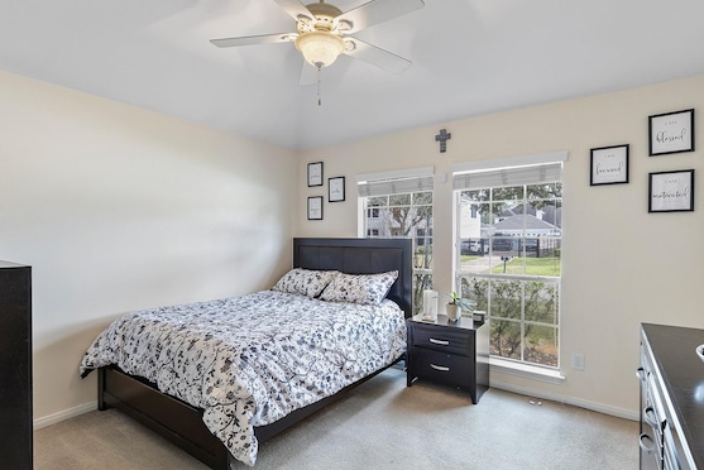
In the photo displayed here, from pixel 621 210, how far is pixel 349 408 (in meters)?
2.55

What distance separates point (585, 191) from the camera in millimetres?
3002

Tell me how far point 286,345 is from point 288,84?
2.45 meters

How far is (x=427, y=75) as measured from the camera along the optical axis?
3.14 m

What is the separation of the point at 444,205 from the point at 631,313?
66.2 inches

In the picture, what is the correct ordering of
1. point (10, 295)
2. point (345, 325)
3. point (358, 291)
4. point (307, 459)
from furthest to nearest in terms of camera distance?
1. point (358, 291)
2. point (345, 325)
3. point (307, 459)
4. point (10, 295)

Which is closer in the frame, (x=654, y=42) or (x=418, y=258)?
(x=654, y=42)

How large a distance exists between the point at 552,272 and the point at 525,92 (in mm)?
1497

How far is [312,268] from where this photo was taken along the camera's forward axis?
449 centimetres

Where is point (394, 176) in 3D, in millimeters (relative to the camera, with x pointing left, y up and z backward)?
(-442, 609, -3951)

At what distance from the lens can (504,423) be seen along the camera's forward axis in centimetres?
275

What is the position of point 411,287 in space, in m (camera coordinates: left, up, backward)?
(-0.59, -0.53, -3.79)

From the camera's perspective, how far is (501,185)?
11.1 feet

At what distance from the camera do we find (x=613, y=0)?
2.28m

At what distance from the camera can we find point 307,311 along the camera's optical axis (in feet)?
10.4

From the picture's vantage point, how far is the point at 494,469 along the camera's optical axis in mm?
2215

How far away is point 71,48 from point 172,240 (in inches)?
63.3

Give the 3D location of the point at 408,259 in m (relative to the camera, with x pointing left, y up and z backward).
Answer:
(-0.57, -0.25, -3.81)

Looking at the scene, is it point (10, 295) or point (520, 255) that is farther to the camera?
point (520, 255)

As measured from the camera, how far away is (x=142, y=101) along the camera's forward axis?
10.2 ft

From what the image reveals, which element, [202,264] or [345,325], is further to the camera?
[202,264]

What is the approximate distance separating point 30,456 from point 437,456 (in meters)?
2.06

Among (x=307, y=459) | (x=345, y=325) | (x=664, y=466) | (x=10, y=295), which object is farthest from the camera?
(x=345, y=325)
